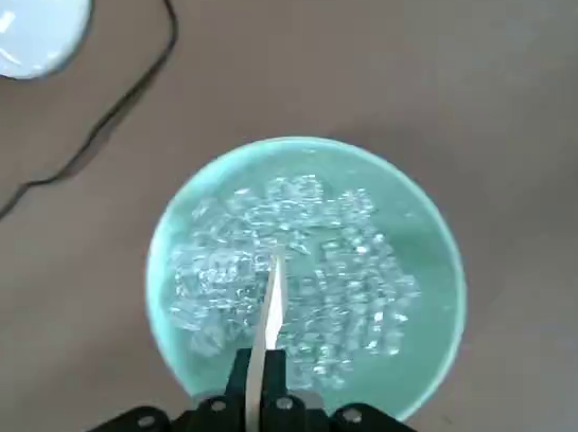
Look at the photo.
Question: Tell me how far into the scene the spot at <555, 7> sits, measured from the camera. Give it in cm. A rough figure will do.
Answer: 30

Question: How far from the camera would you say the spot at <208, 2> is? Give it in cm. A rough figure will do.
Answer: 34

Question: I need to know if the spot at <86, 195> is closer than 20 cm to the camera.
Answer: nope

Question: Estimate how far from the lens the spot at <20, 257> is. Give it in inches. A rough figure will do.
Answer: 16

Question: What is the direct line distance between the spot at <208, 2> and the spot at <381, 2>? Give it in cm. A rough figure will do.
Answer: 14

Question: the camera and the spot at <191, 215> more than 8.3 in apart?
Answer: yep

